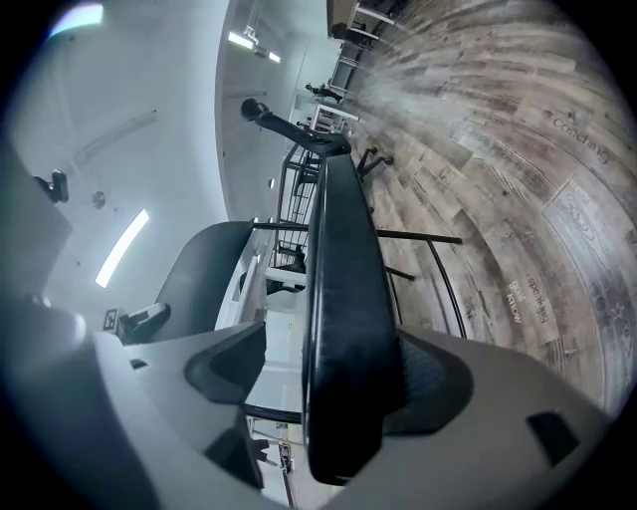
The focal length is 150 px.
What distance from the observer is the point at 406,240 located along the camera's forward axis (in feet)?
2.470

